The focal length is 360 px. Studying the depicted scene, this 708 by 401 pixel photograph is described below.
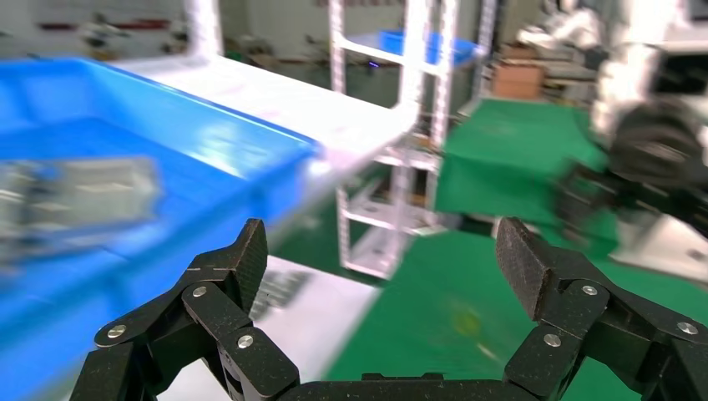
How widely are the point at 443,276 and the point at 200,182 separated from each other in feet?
1.599

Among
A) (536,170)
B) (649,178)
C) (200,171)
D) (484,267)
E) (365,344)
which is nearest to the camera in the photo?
(649,178)

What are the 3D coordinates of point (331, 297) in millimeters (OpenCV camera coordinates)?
(-54, 211, 827)

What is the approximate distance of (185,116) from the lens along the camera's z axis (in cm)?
41.8

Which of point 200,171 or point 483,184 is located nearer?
point 200,171

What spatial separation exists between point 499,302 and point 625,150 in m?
0.409

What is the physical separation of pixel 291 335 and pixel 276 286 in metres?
0.150

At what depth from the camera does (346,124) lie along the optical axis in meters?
0.578

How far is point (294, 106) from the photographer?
24.49 inches

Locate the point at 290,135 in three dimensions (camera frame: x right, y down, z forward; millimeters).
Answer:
(-63, -68, 356)

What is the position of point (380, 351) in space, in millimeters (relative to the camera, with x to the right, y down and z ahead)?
(38, 218, 541)

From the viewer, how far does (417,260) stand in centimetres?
74.6

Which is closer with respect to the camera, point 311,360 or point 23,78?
point 23,78

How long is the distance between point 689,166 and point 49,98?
67.4cm

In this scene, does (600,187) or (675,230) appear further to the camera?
(675,230)

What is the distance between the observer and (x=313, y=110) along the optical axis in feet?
2.005

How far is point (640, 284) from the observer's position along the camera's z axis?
69.6 centimetres

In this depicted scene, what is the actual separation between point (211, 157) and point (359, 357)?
0.345 meters

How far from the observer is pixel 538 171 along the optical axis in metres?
1.314

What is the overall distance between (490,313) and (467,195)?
0.862 m

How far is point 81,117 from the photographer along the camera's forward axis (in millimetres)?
487

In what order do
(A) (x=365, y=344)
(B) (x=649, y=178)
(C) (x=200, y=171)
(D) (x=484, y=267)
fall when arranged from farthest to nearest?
(D) (x=484, y=267)
(A) (x=365, y=344)
(C) (x=200, y=171)
(B) (x=649, y=178)

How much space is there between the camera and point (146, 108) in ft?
1.461
